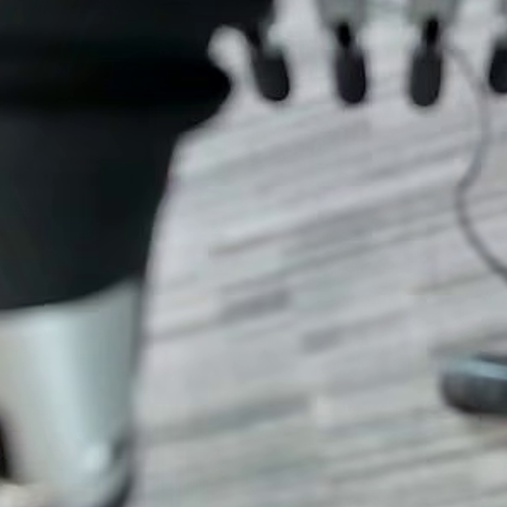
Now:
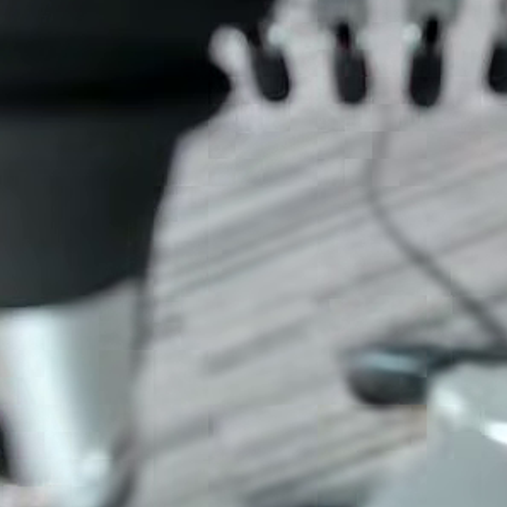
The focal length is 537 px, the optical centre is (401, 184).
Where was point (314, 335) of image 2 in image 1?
[413, 328]
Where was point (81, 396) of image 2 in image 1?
moved
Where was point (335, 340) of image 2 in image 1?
[432, 337]
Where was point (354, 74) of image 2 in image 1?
on the gripper
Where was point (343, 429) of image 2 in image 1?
[434, 430]
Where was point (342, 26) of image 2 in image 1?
on the gripper
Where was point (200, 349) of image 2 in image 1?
[304, 327]
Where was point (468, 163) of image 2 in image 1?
out of view
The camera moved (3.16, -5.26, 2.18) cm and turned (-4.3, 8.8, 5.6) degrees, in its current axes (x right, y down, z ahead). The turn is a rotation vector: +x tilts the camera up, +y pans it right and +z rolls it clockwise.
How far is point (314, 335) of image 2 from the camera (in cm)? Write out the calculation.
In image 1: (413, 328)
Lens distortion: small
Without the rotation = (413, 328) rotated by (4.3, -8.8, -5.6) degrees = (343, 289)
Shift in y = 289 - 335 = -46 px
Pixels from centre = 289 - 184 = 105 px
Depth = (focal length * move down - pixels from centre * move ahead) / shift = (537 * (-5.26) - 105 * 2.18) / (-46) = (-2824.62 - 228.9) / (-46) = -3053.52 / (-46) = 66.4 cm
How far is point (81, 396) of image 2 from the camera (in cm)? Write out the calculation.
In image 1: it moved, so can't triangulate
Estimated depth ≈ 21.8 cm
